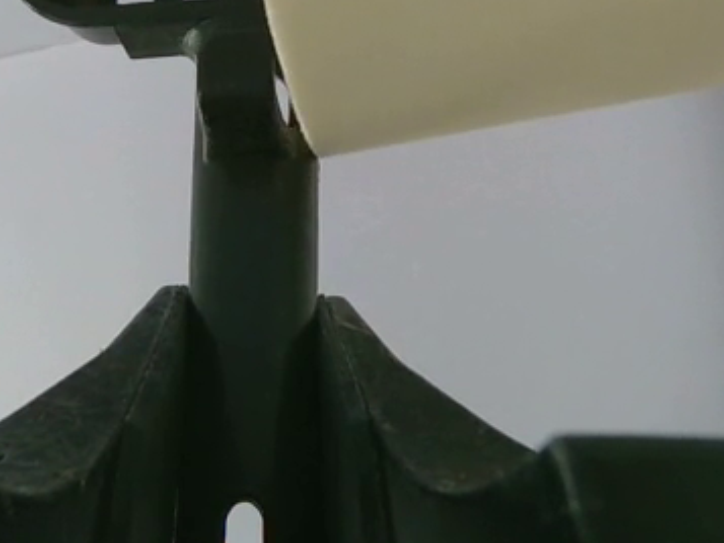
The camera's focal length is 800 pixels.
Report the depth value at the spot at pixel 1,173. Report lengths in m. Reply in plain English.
The spot at pixel 1,173 has a depth from the camera of 0.67 metres.
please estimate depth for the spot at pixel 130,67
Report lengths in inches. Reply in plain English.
The spot at pixel 130,67 has a depth from the camera of 26 inches.
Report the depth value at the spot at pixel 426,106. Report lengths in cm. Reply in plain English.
From the lens, the spot at pixel 426,106 is about 12 centimetres away.
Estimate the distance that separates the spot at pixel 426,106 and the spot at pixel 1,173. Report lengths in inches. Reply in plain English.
The Euclidean distance from the spot at pixel 426,106 to the spot at pixel 1,173 measures 25 inches.
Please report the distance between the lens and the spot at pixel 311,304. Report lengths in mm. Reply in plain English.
The spot at pixel 311,304 lies at roughly 130 millimetres from the camera.
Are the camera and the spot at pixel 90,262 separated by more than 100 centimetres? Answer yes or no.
no
